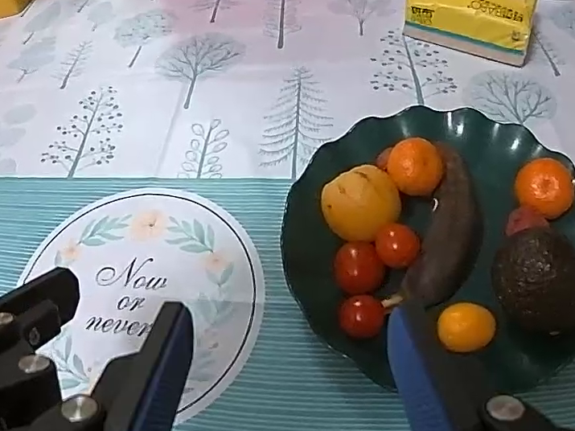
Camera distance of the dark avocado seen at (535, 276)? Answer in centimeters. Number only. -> 26.3
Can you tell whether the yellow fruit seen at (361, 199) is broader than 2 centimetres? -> yes
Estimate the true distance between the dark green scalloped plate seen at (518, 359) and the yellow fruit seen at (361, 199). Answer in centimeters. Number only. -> 14.4
